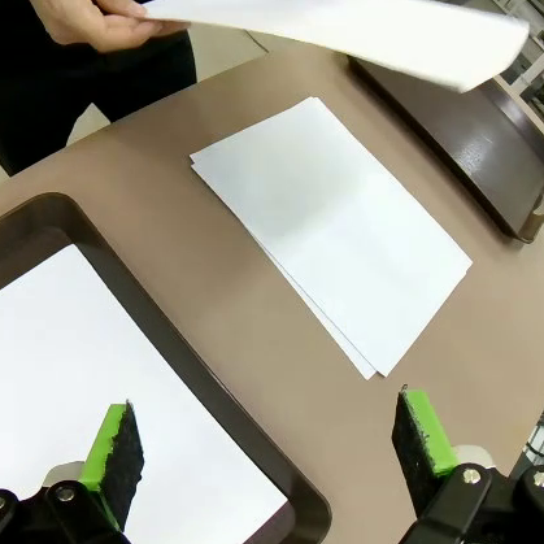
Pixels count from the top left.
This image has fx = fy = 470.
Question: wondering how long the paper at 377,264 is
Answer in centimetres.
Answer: About 30.0cm, I think.

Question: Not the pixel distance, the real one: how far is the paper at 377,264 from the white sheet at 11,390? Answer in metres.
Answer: Just about 0.388m.

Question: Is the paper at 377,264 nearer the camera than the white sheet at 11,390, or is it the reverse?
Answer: Pretty sure it's the white sheet.

